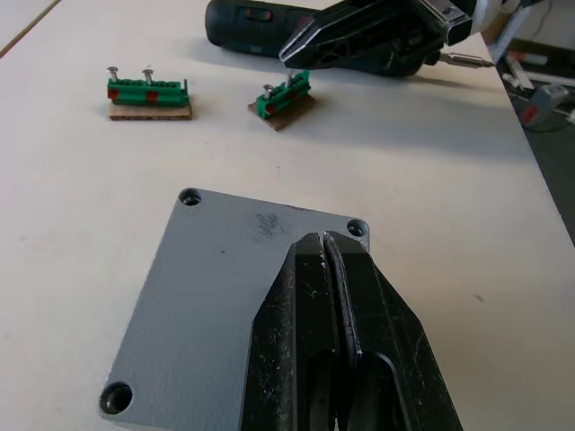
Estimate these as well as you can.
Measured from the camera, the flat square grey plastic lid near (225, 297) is 112 millimetres away.
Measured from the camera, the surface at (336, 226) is 126 millimetres away.
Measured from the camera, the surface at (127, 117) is 218 millimetres away.
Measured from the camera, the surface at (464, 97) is 295 millimetres away.
